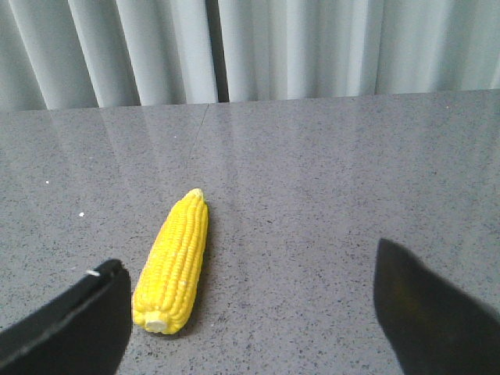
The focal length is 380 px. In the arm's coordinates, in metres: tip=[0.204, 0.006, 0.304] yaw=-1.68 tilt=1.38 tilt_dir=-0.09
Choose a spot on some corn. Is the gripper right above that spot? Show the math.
Corn: pixel (164, 296)
Where the gripper would land: below the picture
Offset right in the picture ≈ -0.087 m
Offset up in the picture ≈ 0.129 m
Picture right, in the arm's axes = (cos(yaw), sin(yaw)) = (cos(-1.68), sin(-1.68)) = (-0.109, -0.994)
Picture up, in the arm's axes = (-sin(yaw), cos(yaw)) = (0.994, -0.109)
Move = offset right × picture right + offset up × picture up = -0.087 × (-0.109, -0.994) + 0.129 × (0.994, -0.109) = (0.138, 0.072) m
Goal = tip + move = (0.204, 0.006) + (0.138, 0.072) = (0.342, 0.078) m
Distance to move = √(0.138² + 0.072²) = 0.156 m
Lined up (within 0.02 m)? 0.156 ≥ 0.02, so no
